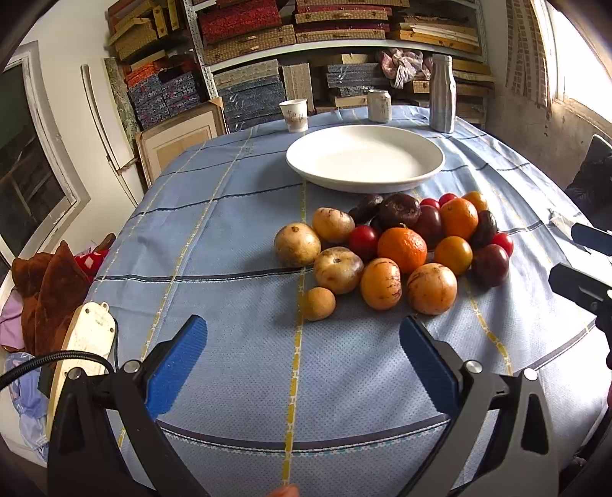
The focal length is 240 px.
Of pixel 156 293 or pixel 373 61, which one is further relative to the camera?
pixel 373 61

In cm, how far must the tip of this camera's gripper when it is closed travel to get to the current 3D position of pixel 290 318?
6.8

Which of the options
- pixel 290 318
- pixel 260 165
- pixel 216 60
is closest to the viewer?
pixel 290 318

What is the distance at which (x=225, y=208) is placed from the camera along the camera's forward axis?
0.340 meters

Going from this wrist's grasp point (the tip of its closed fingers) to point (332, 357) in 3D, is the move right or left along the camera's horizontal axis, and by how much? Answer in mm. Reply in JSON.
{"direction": "right", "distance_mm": 22}

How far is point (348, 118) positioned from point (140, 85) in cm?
150.7

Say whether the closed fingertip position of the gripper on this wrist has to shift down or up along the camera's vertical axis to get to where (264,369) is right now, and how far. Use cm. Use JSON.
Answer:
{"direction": "down", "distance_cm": 5.4}

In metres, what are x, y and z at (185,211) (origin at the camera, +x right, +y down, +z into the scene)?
(-0.198, -0.068, 0.358)

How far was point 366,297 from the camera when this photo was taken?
6.87 inches

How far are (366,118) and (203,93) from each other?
3.841 feet

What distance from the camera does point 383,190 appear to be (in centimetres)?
27.0

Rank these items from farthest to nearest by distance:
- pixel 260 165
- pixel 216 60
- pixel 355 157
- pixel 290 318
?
pixel 216 60 → pixel 260 165 → pixel 355 157 → pixel 290 318

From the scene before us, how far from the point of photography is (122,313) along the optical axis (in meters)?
0.222

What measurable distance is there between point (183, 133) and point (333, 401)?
1.531 metres

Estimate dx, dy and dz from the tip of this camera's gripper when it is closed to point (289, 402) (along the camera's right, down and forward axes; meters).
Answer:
(-0.009, 0.068, 0.007)

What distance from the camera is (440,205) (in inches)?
9.56

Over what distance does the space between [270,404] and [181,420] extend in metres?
0.075

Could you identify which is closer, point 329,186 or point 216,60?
point 329,186

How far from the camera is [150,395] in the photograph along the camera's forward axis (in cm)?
5.5

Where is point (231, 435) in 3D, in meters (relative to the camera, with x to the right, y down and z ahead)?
(-0.048, 0.126, 0.119)

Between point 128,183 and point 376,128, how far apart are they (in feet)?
4.994

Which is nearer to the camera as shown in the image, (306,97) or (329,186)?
(329,186)

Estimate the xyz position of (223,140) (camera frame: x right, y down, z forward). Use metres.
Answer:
(-0.239, -0.338, 0.631)

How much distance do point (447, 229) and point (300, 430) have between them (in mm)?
220

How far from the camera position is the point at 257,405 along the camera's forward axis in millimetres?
137

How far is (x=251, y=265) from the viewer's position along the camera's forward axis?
9.75 inches

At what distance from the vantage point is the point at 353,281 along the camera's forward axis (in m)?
0.187
